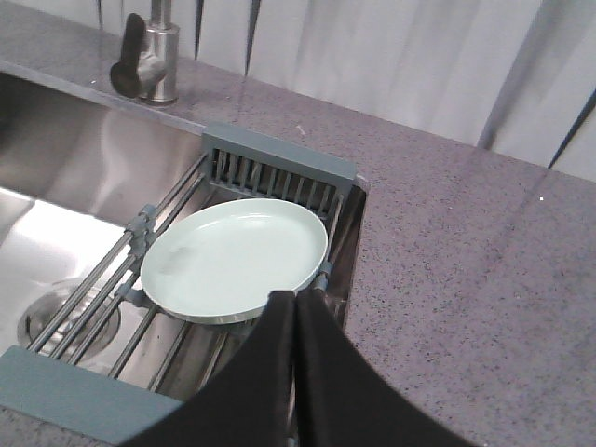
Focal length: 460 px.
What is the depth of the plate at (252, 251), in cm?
43.8
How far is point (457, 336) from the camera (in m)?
0.384
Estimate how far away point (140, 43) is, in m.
0.494
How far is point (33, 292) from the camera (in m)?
0.566
